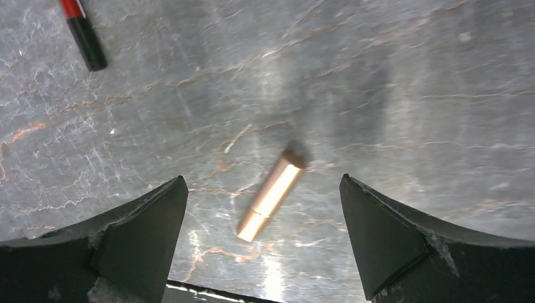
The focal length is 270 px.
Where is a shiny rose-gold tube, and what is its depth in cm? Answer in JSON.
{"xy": [286, 172], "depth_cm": 20.0}
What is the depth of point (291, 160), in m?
0.20
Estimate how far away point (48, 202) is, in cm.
29.8
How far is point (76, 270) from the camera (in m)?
0.06
